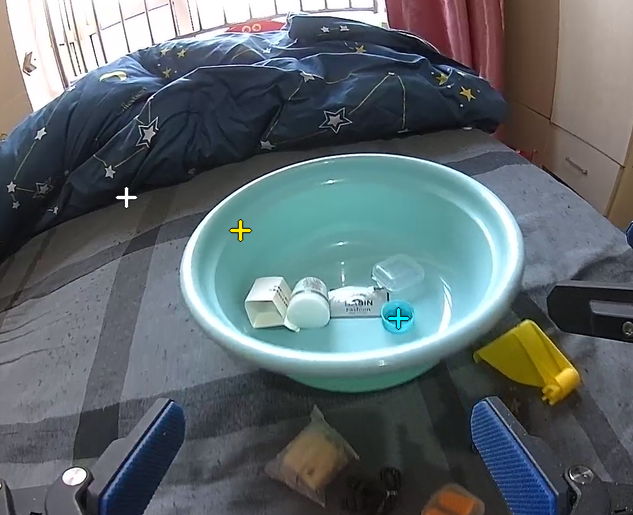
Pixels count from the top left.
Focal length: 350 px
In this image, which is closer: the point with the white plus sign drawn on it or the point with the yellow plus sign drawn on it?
point with the yellow plus sign drawn on it
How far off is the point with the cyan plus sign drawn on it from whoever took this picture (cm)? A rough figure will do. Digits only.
30
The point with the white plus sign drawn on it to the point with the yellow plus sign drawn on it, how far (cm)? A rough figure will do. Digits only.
42
